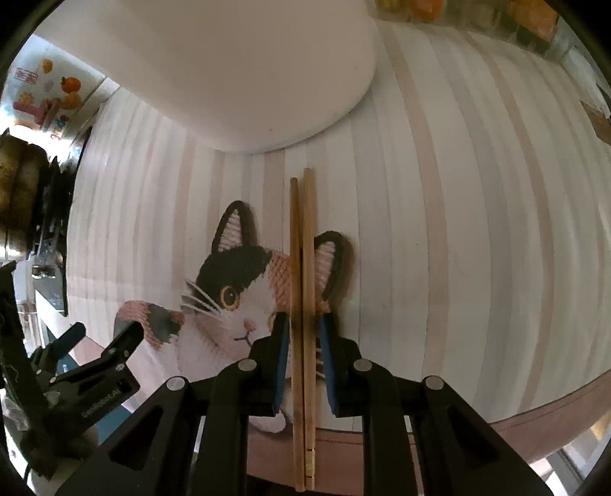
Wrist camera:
Any idea how far the surface at (368, 377) is from the striped placemat at (438, 228)? Reply in plain English.
Around 6.4 centimeters.

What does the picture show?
A black robot gripper is positioned around a pair of thin wooden sticks lying on a striped cloth with a cat design.

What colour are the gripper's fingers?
Black

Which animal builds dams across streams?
The beaver

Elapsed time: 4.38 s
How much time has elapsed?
4.38 s

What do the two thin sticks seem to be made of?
They seem to be made of wood.

